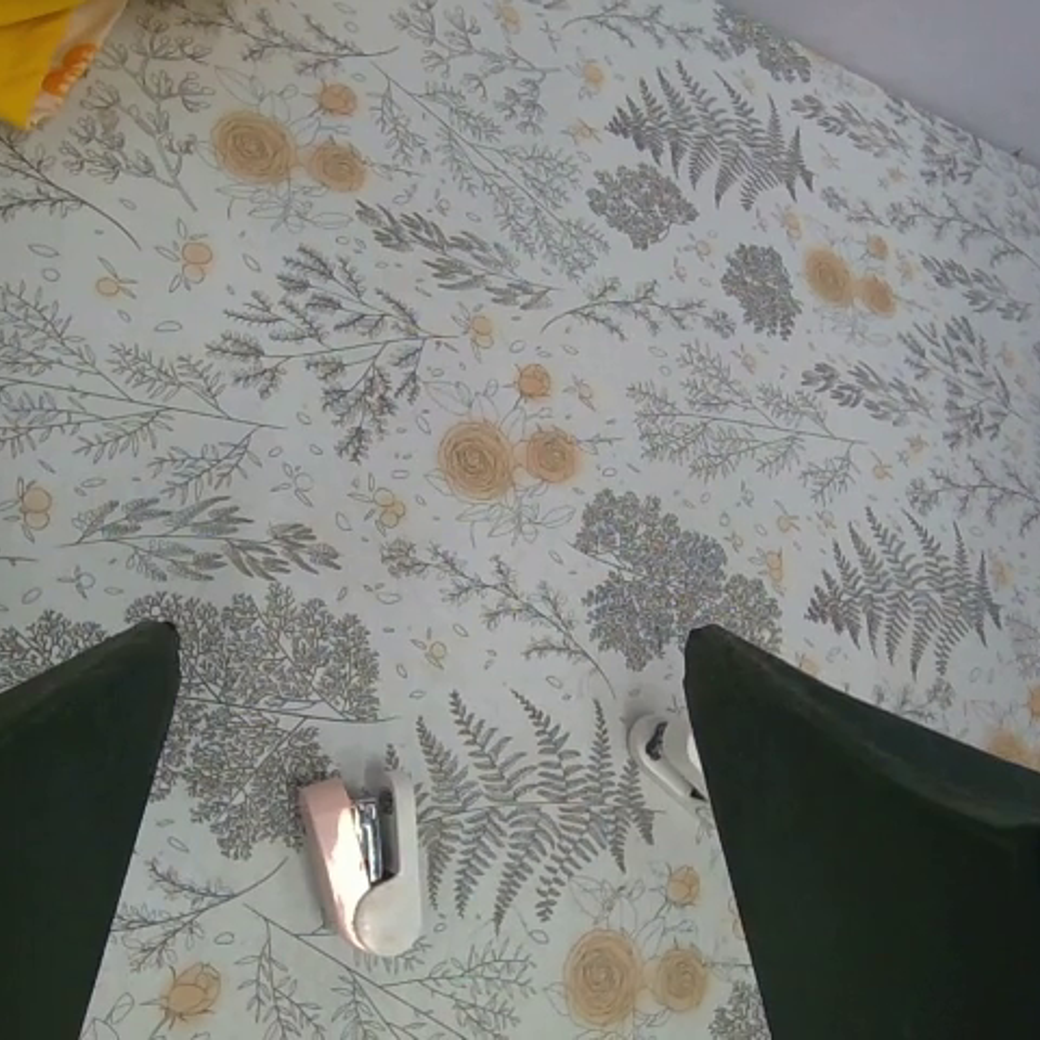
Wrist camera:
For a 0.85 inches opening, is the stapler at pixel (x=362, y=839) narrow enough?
no
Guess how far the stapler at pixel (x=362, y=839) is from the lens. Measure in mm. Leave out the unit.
316
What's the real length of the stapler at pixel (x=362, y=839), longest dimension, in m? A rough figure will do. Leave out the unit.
0.06
